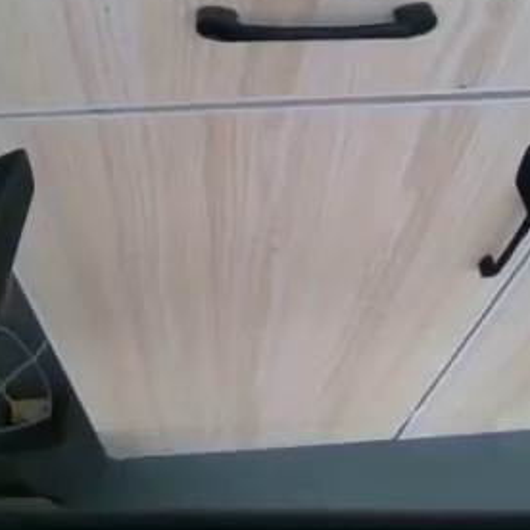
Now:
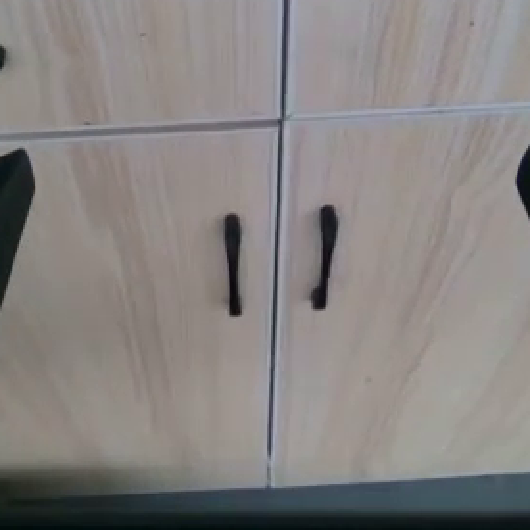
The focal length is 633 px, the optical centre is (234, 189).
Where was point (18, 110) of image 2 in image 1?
[400, 65]
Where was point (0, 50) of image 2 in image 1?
[430, 10]
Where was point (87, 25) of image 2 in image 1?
out of view
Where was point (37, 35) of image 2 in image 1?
out of view
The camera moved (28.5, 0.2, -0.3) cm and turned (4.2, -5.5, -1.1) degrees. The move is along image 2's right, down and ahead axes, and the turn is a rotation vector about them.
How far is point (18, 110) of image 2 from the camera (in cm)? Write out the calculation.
In image 1: (400, 65)
Lens distortion: small
Corrected for the turn = (400, 65) rotated by (-4.2, 5.5, 1.1) degrees = (466, 113)
Parallax in x = 466 - 18 = 448 px
Pixels from centre = 466 - 234 = 232 px
Depth = (focal length × move right - pixels from centre × move ahead) / parallax = (633 × 28.5 - 232 × (-0.3)) / 448 = (18040.5 - (-69.6)) / 448 = 18110.1 / 448 = 40.4 cm
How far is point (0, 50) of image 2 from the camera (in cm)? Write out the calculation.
In image 1: (430, 10)
Lens distortion: small
Corrected for the turn = (430, 10) rotated by (-4.2, 5.5, 1.1) degrees = (498, 58)
Parallax in x = 498 - 0 = 498 px
Pixels from centre = 498 - 234 = 264 px
Depth = (focal length × move right - pixels from centre × move ahead) / parallax = (633 × 28.5 - 264 × (-0.3)) / 498 = (18040.5 - (-79.2)) / 498 = 18119.7 / 498 = 36.4 cm
